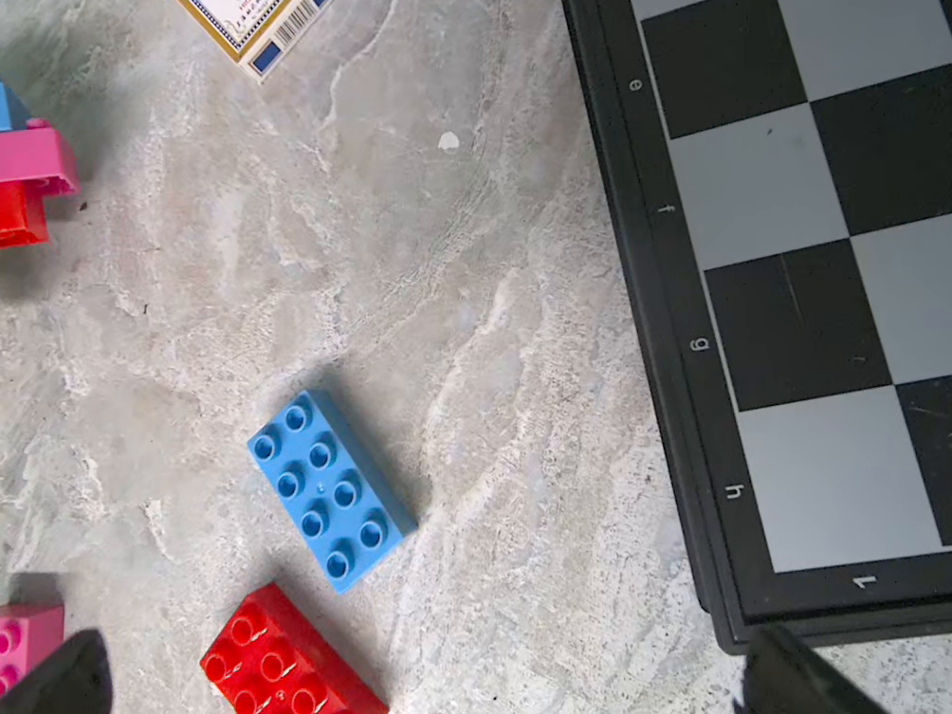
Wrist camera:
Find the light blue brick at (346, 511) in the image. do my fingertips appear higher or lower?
lower

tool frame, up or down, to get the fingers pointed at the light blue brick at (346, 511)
down

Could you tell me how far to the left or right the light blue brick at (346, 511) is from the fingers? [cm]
left: 2.7 centimetres

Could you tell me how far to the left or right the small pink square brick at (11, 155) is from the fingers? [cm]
left: 16.9 centimetres

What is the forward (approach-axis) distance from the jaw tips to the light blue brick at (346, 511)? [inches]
about 4.4 inches

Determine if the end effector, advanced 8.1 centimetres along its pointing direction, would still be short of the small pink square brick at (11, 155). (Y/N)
Y

